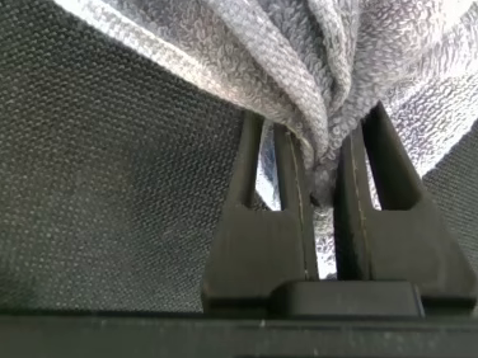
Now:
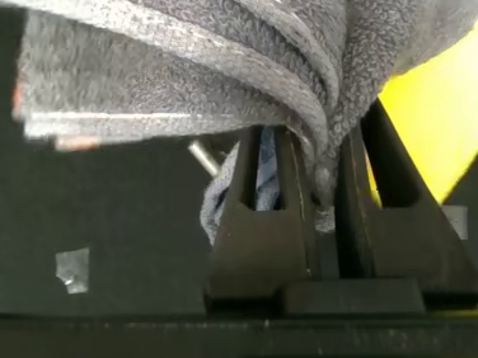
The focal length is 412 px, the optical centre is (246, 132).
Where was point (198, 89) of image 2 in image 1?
moved
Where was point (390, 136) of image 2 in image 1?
on the gripper
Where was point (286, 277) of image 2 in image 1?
on the gripper
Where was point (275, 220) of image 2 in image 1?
on the gripper
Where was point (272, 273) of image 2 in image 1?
on the gripper
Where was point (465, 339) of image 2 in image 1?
on the gripper
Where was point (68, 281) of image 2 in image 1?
out of view
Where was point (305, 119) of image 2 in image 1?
moved
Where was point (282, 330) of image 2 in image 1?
on the gripper
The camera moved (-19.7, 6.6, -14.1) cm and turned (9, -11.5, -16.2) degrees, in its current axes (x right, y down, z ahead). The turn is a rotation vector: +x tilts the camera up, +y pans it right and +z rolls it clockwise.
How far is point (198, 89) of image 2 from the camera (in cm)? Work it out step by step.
In image 1: it moved, so can't triangulate
Depth ≈ 10.2 cm
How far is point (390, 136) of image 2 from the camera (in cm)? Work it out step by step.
In image 1: it moves with the camera, so can't triangulate
Depth ≈ 10.5 cm
